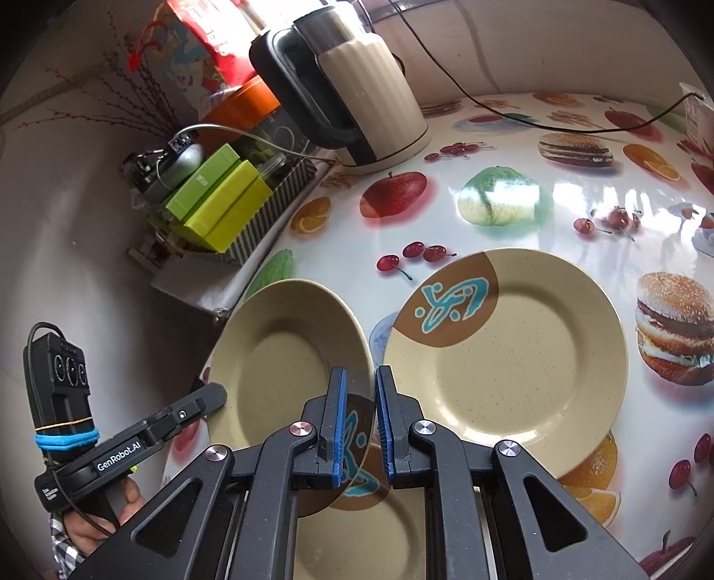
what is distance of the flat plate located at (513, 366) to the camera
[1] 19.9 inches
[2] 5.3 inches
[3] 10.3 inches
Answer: 2
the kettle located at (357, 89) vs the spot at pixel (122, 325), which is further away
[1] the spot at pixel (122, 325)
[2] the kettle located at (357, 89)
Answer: 1
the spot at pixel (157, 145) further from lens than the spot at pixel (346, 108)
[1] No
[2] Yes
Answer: 2
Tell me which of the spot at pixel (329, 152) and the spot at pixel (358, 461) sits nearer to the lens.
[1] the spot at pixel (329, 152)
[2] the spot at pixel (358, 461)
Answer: 2
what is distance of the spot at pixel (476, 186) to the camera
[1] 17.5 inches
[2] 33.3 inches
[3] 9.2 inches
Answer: 3
